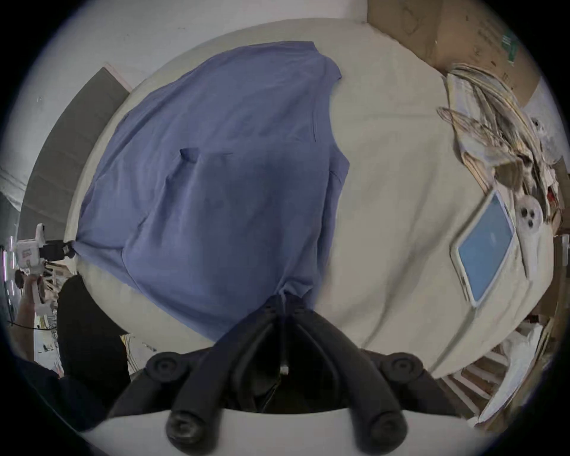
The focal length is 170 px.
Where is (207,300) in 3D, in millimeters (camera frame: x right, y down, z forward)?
(-70, 66, 134)

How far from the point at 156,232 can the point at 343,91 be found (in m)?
0.281

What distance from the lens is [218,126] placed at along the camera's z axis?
16.3cm

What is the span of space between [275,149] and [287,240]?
8.6cm

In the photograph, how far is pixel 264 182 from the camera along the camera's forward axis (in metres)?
0.144

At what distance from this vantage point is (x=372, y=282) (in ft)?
0.356

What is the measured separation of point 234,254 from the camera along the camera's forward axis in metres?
0.137

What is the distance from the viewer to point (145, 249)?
0.496ft

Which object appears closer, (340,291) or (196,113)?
(340,291)

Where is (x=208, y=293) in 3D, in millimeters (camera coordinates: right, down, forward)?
(-68, 59, 134)

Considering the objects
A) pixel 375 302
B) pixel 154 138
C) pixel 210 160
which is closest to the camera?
pixel 375 302

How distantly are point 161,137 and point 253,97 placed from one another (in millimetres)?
140

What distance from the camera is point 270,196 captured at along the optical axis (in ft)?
0.466

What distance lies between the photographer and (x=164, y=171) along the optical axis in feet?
0.541

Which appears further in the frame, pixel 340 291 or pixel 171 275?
pixel 171 275

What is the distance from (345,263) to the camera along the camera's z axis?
0.116 metres

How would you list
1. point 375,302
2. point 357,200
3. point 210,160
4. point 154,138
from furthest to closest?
point 154,138 > point 210,160 > point 357,200 > point 375,302

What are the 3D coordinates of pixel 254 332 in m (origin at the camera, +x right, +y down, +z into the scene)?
(-0.014, 0.048, 0.068)

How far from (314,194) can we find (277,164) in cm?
4.5

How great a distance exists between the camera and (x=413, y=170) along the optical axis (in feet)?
0.403

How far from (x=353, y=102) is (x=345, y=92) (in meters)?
0.023

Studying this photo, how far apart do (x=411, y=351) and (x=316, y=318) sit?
104 mm
